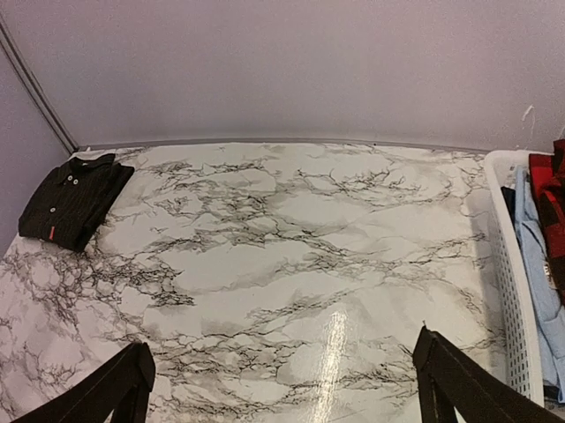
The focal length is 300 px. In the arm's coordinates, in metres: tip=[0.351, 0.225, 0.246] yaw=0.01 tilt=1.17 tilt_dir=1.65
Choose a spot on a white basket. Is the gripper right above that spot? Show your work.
White basket: at (523, 347)
Going straight down, the gripper lands at: (316, 404)
Offset right in the image ~ 0.205 m
Offset up in the image ~ 0.007 m
Image right, in the arm's axes = (cos(yaw), sin(yaw)) = (cos(0.01), sin(0.01)) = (1.000, 0.010)
Image up, in the arm's axes = (-sin(yaw), cos(yaw)) = (-0.010, 1.000)
Move = offset right * image right + offset up * image up = 0.205 * (1.000, 0.010) + 0.007 * (-0.010, 1.000) = (0.205, 0.009) m
New position = tip + move = (0.351, 0.225) + (0.205, 0.009) = (0.556, 0.234) m
Distance to move = sqrt(0.205**2 + 0.009**2) = 0.205 m
Lined up (within 0.02 m)? 0.205 >= 0.02, so no
